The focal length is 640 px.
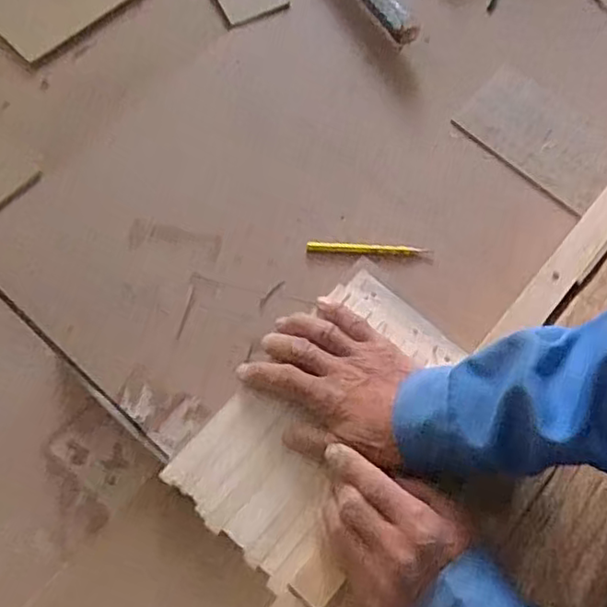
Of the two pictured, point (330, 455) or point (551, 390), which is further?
point (330, 455)

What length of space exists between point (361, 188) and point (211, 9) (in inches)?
10.79

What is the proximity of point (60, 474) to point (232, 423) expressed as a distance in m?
0.151

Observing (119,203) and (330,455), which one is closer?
(330,455)

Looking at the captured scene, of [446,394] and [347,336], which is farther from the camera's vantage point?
[347,336]

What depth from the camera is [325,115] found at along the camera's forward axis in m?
0.655

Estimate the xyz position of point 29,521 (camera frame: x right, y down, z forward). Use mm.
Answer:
(-218, 174, 559)

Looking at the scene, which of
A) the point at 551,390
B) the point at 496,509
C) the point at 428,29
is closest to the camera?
the point at 551,390

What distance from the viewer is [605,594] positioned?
0.511 m

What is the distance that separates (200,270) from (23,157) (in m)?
0.209

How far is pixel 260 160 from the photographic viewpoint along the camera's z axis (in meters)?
0.643

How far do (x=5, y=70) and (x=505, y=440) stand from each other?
0.601 meters

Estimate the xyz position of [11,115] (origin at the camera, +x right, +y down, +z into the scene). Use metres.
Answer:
(-0.289, -0.189, 0.656)

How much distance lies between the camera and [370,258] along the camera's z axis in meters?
0.615

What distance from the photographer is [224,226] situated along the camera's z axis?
631mm

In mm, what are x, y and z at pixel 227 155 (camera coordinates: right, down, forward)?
(-75, -150, 645)

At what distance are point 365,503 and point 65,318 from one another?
320 mm

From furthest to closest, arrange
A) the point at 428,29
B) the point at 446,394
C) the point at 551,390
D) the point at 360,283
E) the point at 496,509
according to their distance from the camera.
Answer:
the point at 428,29, the point at 360,283, the point at 496,509, the point at 446,394, the point at 551,390

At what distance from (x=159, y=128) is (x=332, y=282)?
23.4 cm

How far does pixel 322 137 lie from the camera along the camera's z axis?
64.9cm

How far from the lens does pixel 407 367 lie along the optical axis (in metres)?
0.530

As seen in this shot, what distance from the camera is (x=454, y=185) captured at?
2.069 feet

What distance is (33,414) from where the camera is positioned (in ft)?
1.916
